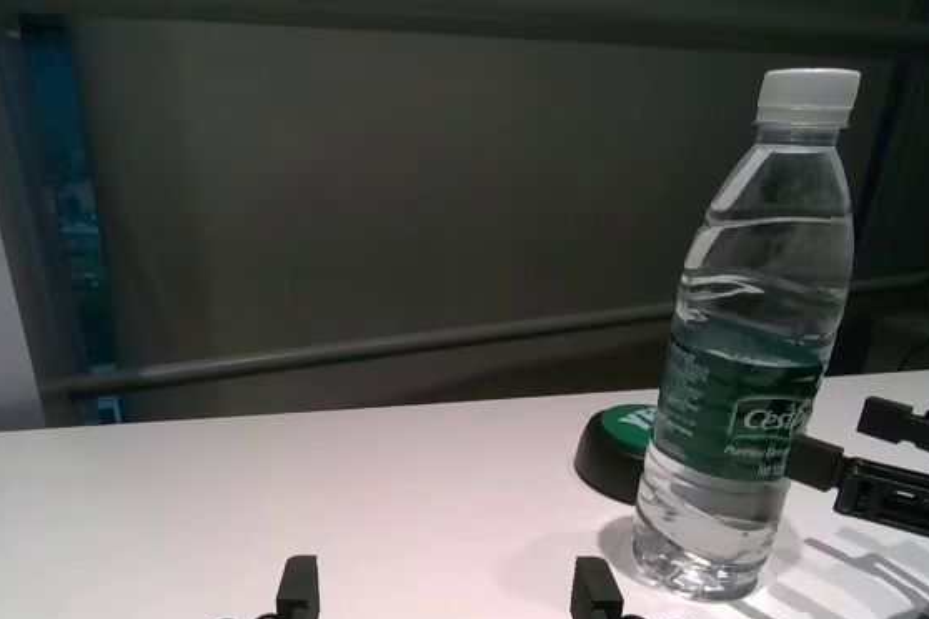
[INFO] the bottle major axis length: 0.234 metres
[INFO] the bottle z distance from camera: 0.269 metres
